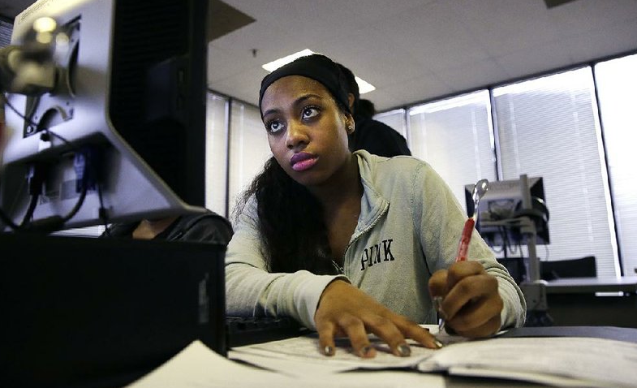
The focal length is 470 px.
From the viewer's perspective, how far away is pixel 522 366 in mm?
403

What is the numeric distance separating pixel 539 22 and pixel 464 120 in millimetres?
1452

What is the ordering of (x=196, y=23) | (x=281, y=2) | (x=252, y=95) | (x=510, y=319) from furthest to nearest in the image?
(x=252, y=95), (x=281, y=2), (x=510, y=319), (x=196, y=23)

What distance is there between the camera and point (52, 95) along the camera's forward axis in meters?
0.57

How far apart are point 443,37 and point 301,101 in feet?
9.52

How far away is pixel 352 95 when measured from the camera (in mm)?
1245

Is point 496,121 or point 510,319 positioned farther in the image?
point 496,121

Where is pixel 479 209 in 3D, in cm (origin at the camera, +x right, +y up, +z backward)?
(93, -9, -269)

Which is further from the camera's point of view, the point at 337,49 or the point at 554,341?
the point at 337,49

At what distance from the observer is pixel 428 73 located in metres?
4.23

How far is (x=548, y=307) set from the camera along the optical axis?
2.53 meters

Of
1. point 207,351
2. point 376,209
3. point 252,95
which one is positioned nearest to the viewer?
point 207,351

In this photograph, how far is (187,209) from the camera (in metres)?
0.49

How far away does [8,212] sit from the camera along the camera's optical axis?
25.4 inches

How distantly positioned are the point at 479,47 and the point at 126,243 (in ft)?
12.6

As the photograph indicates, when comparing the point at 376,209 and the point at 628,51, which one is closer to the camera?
the point at 376,209

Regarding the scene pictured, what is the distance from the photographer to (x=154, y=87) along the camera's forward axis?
511 mm

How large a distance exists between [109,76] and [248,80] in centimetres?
386

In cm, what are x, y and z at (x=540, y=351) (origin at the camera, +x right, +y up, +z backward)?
(22, -16, -47)

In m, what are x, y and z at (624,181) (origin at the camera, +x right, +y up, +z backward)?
(2.58, 0.11, -3.95)

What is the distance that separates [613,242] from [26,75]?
14.7ft

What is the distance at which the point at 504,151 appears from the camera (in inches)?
178

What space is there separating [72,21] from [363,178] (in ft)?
2.18
